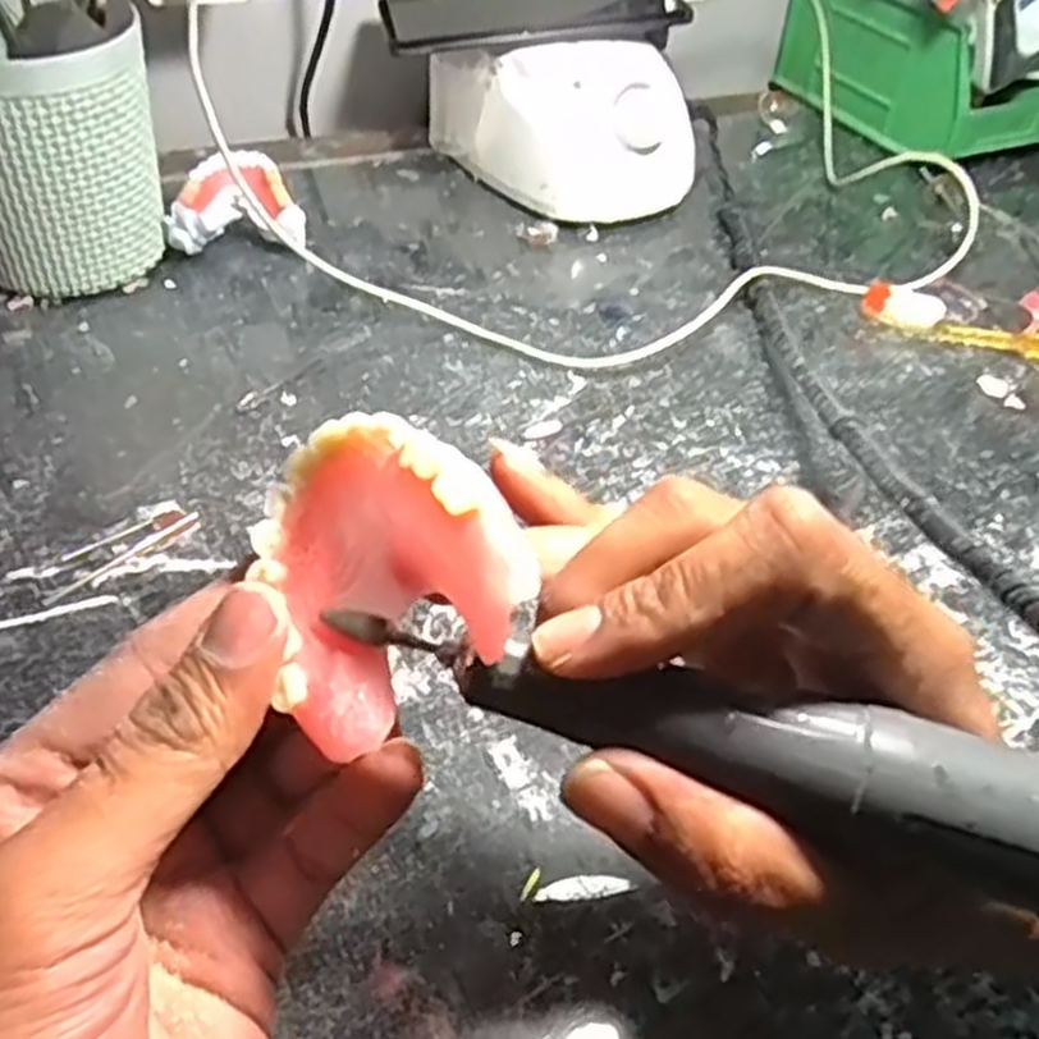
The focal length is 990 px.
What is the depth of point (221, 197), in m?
0.47
